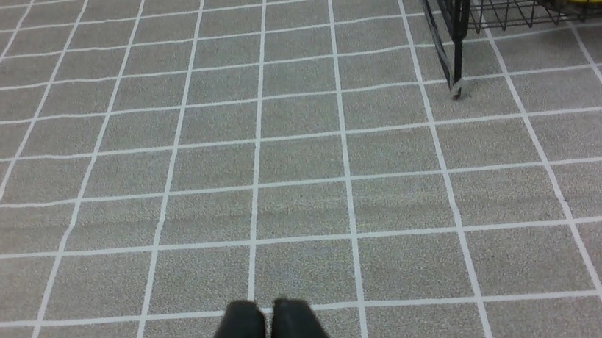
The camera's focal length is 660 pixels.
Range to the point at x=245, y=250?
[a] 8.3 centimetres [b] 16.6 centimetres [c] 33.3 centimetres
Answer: [c]
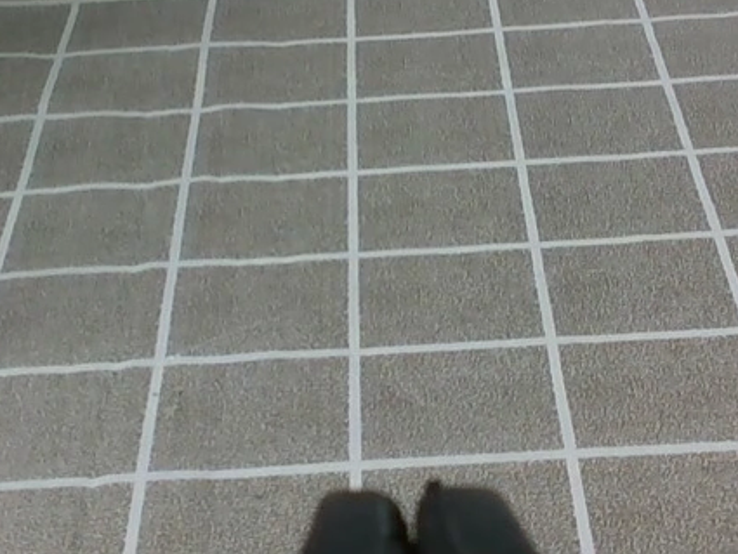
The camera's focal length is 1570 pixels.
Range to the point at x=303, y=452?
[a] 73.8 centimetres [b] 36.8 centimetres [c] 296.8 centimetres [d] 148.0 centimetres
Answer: [b]
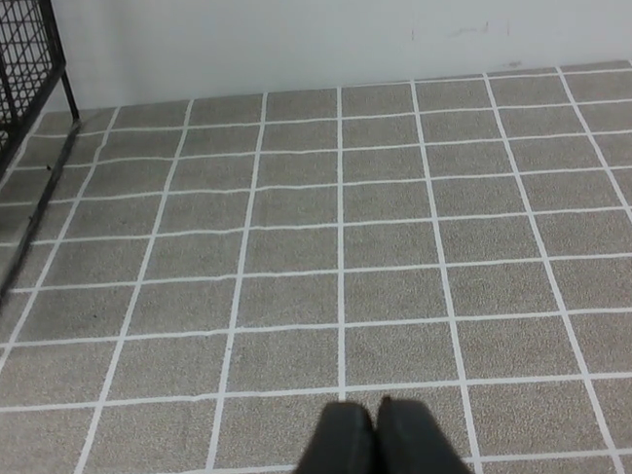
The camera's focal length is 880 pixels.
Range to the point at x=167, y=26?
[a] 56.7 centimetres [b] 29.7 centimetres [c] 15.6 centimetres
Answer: [a]
